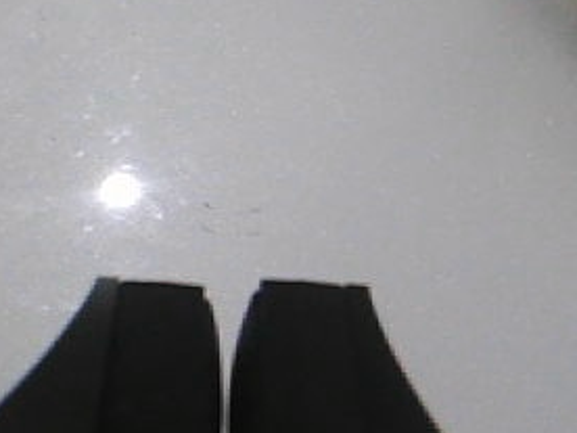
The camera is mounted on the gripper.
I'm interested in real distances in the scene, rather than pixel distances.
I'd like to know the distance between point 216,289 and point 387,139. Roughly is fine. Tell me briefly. Looks like 8 cm.
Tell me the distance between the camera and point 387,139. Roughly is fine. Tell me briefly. Roughly 34 cm.
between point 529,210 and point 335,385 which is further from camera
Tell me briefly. Point 529,210 lies farther out.
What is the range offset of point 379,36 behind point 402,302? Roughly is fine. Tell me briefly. Looks like 5 cm.
